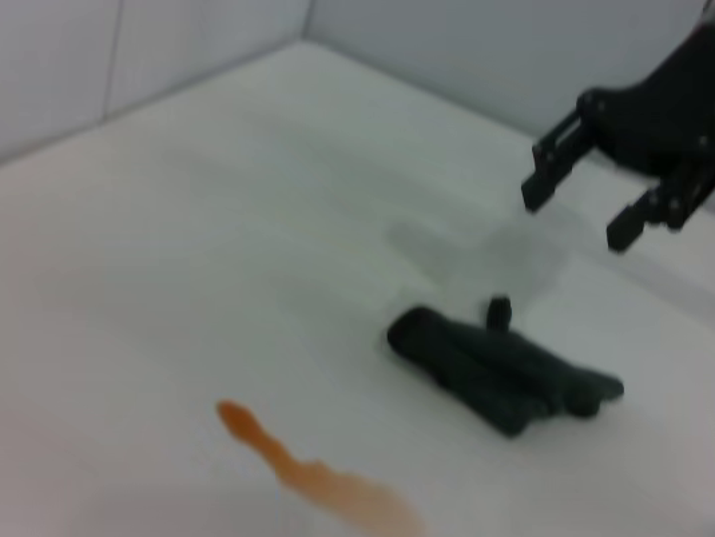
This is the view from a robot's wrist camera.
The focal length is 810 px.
**Does the camera see the surface at column 94, row 460 at a greater distance than the surface at column 465, row 237? Answer in JSON.**
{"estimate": false}

**Does the camera see the surface at column 672, row 194 at a greater distance than the surface at column 381, row 43? Answer in JSON.**
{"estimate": false}

**Does the camera see the surface at column 586, row 174 at a greater distance than the surface at column 483, row 406? Answer in JSON.**
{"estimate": true}

**what is distance of the surface at column 670, row 486 to the camera
(in inches) Answer in JSON.**
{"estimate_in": 19.3}

**Compute the norm of the vector from the surface at column 483, row 406 to the surface at column 670, row 486. (in inches) Answer in JSON.**
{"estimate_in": 4.8}

**Determine the distance from the surface at column 465, row 237 to the surface at column 381, row 43. (in inches) Answer in JSON.**
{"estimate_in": 13.9}

